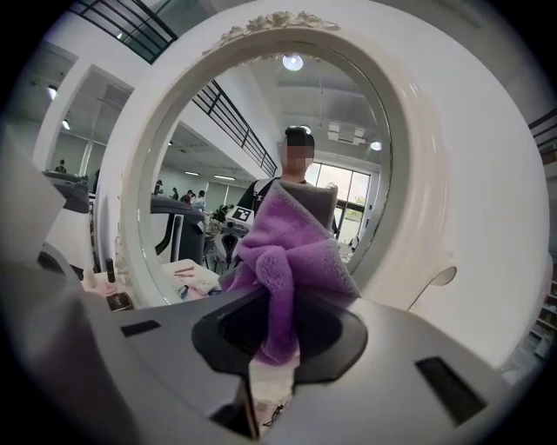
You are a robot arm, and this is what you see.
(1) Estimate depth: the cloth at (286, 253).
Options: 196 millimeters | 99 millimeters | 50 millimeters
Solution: 99 millimeters
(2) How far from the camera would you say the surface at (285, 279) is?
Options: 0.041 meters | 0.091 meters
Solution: 0.091 meters
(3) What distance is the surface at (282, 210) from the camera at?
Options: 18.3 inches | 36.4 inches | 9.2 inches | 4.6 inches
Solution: 4.6 inches
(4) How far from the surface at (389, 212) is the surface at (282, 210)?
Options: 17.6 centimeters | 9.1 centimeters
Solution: 9.1 centimeters
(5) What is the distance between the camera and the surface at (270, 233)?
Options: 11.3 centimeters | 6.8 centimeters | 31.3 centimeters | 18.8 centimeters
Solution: 11.3 centimeters
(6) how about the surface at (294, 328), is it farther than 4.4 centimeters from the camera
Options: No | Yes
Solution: Yes
